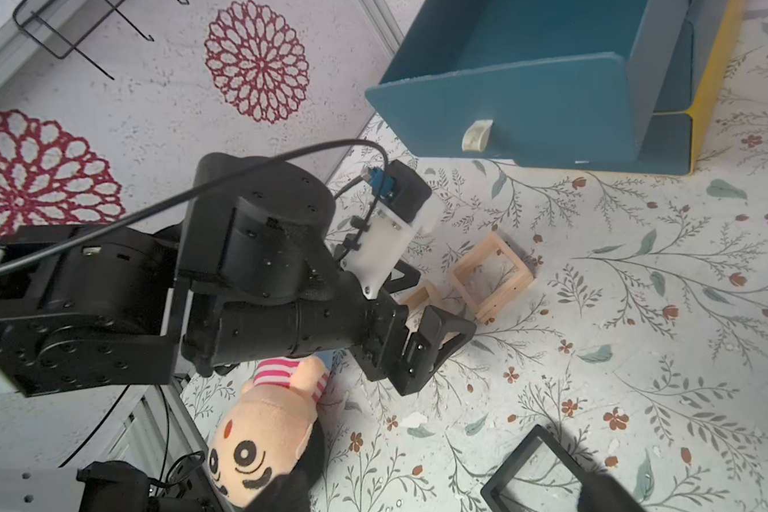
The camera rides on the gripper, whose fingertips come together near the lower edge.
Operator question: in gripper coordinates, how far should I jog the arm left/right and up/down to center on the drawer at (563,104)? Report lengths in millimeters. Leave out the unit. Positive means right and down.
[64, -74]
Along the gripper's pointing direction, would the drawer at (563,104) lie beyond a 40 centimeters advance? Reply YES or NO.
NO
